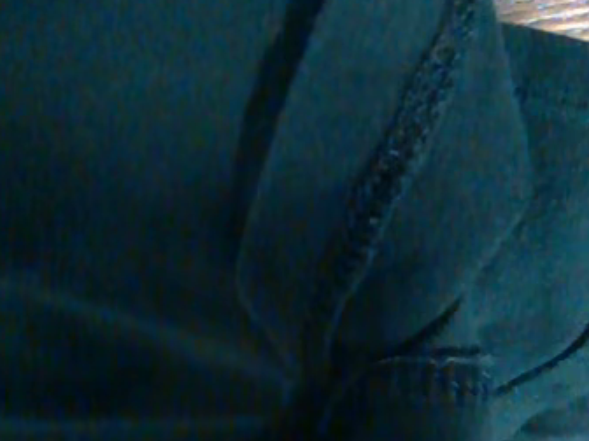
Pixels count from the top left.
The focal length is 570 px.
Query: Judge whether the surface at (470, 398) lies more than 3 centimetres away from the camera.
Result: yes
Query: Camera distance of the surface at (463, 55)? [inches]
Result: 2.9 inches
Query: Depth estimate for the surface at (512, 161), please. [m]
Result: 0.079 metres
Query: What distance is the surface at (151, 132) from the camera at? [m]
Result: 0.085 metres
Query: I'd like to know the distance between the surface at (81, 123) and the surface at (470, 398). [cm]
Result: 6.6 centimetres
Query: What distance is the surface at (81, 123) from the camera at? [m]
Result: 0.085 metres
